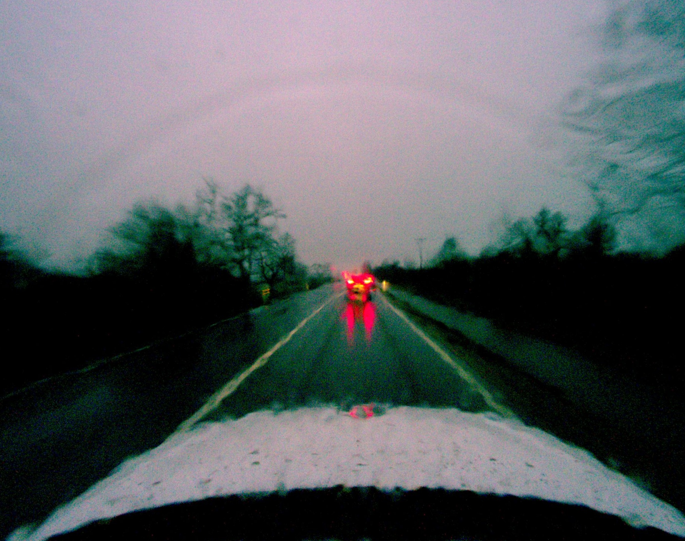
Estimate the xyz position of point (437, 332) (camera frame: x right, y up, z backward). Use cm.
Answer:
(261, -168, -950)

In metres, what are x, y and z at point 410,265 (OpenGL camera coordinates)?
(8.60, 0.60, -43.87)

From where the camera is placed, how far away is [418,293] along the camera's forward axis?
1204 inches

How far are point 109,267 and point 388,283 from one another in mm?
21631

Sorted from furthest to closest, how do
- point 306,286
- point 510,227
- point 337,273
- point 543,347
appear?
point 306,286
point 337,273
point 510,227
point 543,347

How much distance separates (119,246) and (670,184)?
23.2 metres

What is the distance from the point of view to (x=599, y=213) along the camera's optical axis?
1273cm

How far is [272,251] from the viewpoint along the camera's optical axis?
100 feet

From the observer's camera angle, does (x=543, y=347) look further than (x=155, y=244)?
No

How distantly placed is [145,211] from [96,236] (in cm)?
228

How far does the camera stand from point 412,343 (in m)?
7.64

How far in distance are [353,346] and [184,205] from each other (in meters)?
12.7

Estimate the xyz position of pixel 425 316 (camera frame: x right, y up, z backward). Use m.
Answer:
(3.21, -1.75, -13.34)

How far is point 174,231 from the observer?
1751 centimetres

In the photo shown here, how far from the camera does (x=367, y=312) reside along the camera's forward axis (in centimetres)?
2124

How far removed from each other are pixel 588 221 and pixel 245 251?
947 inches

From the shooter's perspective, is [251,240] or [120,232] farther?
[251,240]

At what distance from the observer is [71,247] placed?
40.6ft

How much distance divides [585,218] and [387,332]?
33.4ft

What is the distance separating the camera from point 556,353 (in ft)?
23.6

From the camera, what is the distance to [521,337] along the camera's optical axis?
8971mm

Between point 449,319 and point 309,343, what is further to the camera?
point 449,319

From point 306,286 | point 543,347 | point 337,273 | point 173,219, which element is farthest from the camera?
point 306,286
